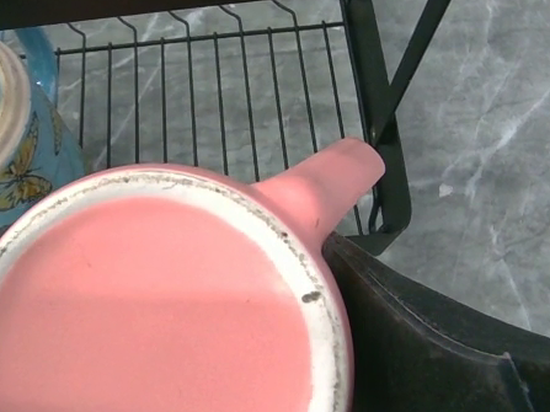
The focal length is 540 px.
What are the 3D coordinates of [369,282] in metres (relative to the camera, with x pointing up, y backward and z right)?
(-0.015, -0.109, 0.018)

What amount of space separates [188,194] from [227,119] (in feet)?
0.896

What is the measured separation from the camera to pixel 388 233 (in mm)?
265

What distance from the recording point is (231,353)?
79 millimetres

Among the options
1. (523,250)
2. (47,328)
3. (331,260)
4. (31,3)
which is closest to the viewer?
(47,328)

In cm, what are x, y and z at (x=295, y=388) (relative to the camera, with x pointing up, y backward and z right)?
(-2.6, -7.9, 0.3)

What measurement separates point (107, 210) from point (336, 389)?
42 mm

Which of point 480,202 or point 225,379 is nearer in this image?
point 225,379

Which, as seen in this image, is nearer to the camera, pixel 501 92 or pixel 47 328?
pixel 47 328

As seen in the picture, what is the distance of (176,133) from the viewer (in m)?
0.344

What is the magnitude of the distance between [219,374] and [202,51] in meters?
0.319

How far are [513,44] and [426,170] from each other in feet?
0.373

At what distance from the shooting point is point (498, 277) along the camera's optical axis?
32.5 cm

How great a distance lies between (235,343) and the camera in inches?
3.14

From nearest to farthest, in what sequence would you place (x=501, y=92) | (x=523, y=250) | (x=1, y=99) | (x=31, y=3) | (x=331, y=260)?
1. (x=31, y=3)
2. (x=331, y=260)
3. (x=1, y=99)
4. (x=523, y=250)
5. (x=501, y=92)

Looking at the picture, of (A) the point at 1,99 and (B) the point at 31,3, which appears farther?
(A) the point at 1,99

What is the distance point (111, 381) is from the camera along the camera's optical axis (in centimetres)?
7.7

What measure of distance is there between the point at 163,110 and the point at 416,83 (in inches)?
6.61

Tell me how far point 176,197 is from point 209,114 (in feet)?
0.906

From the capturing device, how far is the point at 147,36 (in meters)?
0.369

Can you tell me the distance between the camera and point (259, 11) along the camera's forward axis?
1.237 ft

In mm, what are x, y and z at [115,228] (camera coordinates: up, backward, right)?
(-3, -80, -25)

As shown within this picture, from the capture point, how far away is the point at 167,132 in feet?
1.128
